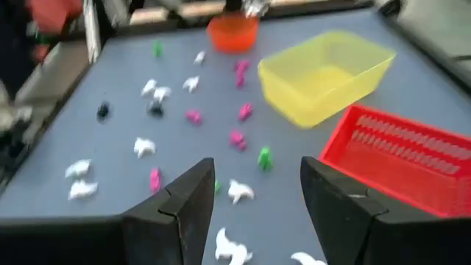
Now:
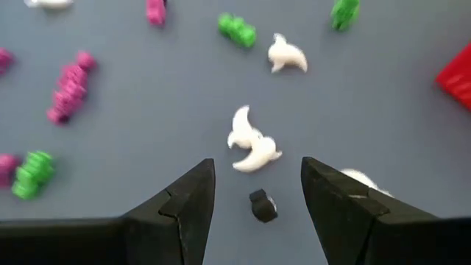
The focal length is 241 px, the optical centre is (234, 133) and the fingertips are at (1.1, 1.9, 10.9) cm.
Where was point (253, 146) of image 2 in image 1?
[232, 255]
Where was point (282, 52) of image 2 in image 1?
[237, 190]
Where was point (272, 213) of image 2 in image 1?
out of view
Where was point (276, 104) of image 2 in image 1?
[241, 222]
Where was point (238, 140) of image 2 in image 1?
[222, 253]
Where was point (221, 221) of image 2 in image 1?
out of view
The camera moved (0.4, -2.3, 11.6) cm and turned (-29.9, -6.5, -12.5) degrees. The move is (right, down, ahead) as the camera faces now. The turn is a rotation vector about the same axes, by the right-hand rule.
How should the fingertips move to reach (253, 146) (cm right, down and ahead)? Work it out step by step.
Match in image 1: (232, 255)
Lens distortion: small
Without the rotation = (232, 255) rotated by (29.9, 6.5, 12.5) degrees = (248, 121)
Disparity in y = 121 - 146 = -25 px
Pixels from centre = 121 - 133 = -12 px
Depth = (focal length * move down - pixels from centre * move ahead) / disparity = (241 * (-2.3) - (-12) * 11.6) / (-25) = (-554.3 - (-139.2)) / (-25) = -415.1 / (-25) = 16.6 cm
Right of the camera = (x - centre x) * depth / focal length = (253 - 234) * 16.6 / 241 = 1.3 cm
Down from the camera = (y - centre y) * depth / focal length = (146 - 133) * 16.6 / 241 = 0.9 cm
Offset = (right, down, depth) - fingertips = (1.3, 0.9, 16.6) - (1.1, 1.9, 10.9) = (0.2, -1.0, 5.7) cm
Between the fingers? no
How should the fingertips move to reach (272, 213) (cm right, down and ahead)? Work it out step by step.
Match in image 1: out of view, so can't triangulate
Depth ≈ 15.2 cm
Right of the camera = (x - centre x) * depth / focal length = (272 - 234) * 15.2 / 241 = 2.4 cm
Down from the camera = (y - centre y) * depth / focal length = (213 - 133) * 15.2 / 241 = 5.0 cm
Offset = (right, down, depth) - fingertips = (2.4, 5.0, 15.2) - (1.1, 1.9, 10.9) = (1.3, 3.1, 4.3) cm
Between the fingers? no
